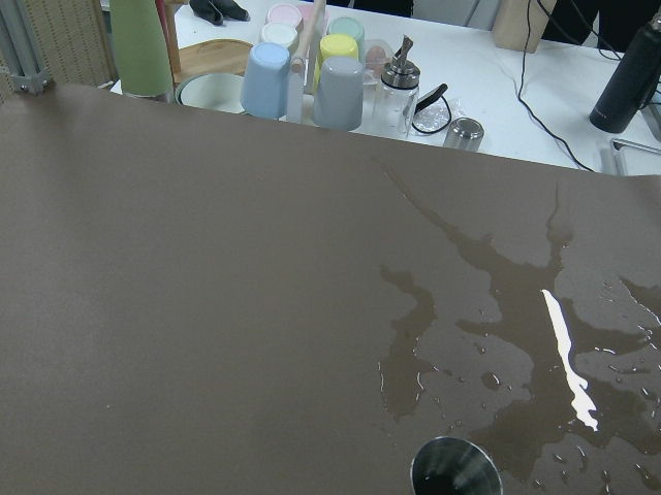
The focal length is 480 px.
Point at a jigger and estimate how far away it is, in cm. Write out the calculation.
Position in the image: (450, 464)
Opposite edges: (411, 466), (494, 466)
Apparent size = 494 − 411 = 83 px
True size ≈ 4.3 cm
Distance from the camera = focal length × true size / apparent size = 480 × 4.3 / 83 = 24.9 cm
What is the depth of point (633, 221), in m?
0.578
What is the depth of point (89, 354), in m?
0.387
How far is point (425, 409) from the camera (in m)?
0.388
